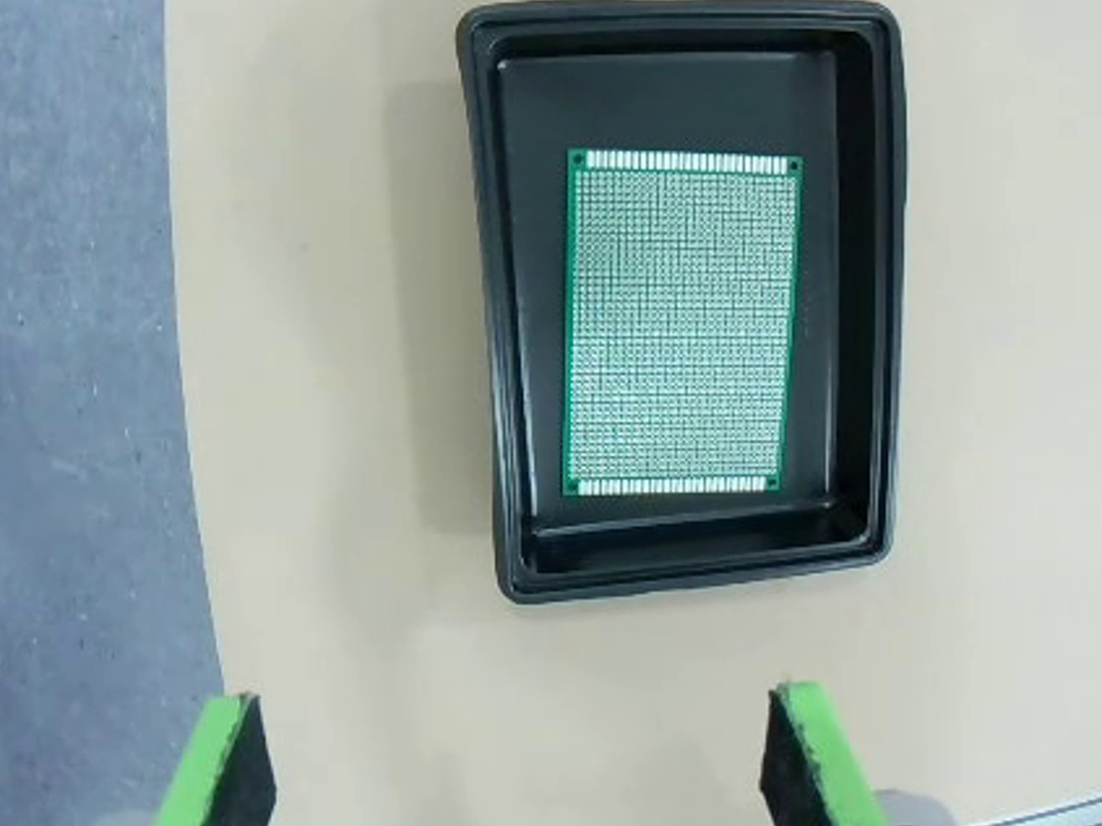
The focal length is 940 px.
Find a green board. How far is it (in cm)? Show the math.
Position in the image: (681, 238)
Opposite edges: (678, 493), (685, 152)
Apparent size = √((685 - 678)² + (493 - 152)²) = 341 px
Actual size ≈ 11.9 cm
Distance = focal length × actual size / apparent size = 940 × 11.9 / 341 = 32.8 cm
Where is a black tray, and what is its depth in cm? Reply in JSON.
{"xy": [699, 76], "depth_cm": 29.0}
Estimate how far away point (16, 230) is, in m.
1.113
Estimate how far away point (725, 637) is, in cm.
35.4
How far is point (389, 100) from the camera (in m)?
0.289
